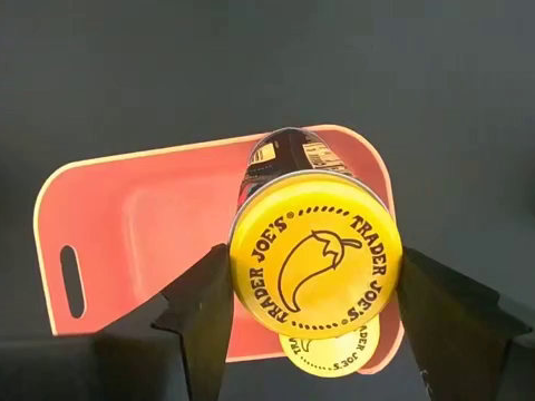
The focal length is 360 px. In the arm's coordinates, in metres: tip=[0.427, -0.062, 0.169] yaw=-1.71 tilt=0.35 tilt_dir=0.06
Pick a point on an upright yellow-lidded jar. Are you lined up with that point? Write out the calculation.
Upright yellow-lidded jar: at (315, 267)
Going straight down, the gripper lands at: (318, 263)
Error right in the picture: about -0.001 m
Error up in the picture: about 0.002 m
Picture right, in the arm's axes = (cos(yaw), sin(yaw)) = (cos(-1.71), sin(-1.71)) = (-0.139, -0.990)
Picture up, in the arm's axes = (-sin(yaw), cos(yaw)) = (0.990, -0.139)
Move = error right * picture right + error up * picture up = -0.001 * (-0.139, -0.990) + 0.002 * (0.990, -0.139) = (0.002, 0.001) m
Goal = tip + move = (0.427, -0.062) + (0.002, 0.001) = (0.429, -0.061) m
Length of the move = sqrt(0.002^2 + 0.001^2) = 0.002 m
Lined up (within 0.02 m)? 0.002 < 0.02, so yes
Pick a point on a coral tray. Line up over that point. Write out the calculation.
Coral tray: at (148, 224)
Going straight down, the gripper lands at: (318, 263)
Error right in the picture: about -0.128 m
Error up in the picture: about -0.003 m
Picture right, in the arm's axes = (cos(yaw), sin(yaw)) = (cos(-1.71), sin(-1.71)) = (-0.139, -0.990)
Picture up, in the arm's axes = (-sin(yaw), cos(yaw)) = (0.990, -0.139)
Move = error right * picture right + error up * picture up = -0.128 * (-0.139, -0.990) + (-0.003) * (0.990, -0.139) = (0.015, 0.127) m
Goal = tip + move = (0.427, -0.062) + (0.015, 0.127) = (0.442, 0.065) m
Length of the move = sqrt(0.015^2 + 0.127^2) = 0.128 m
Lined up before moving (within 0.02 m)? 0.128 >= 0.02, so no
